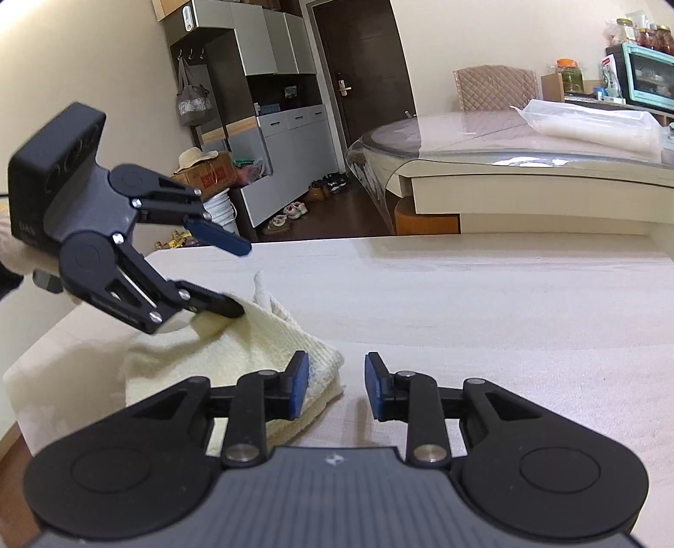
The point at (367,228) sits 6.9 feet from the camera.
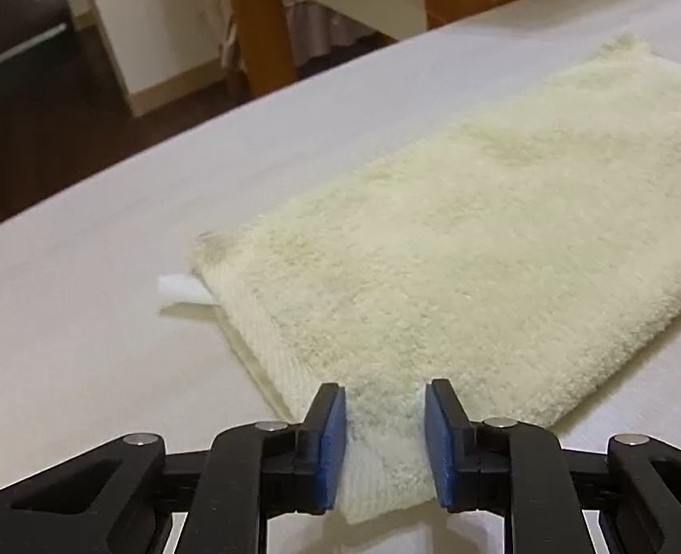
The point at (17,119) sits 6.8 feet from the camera.
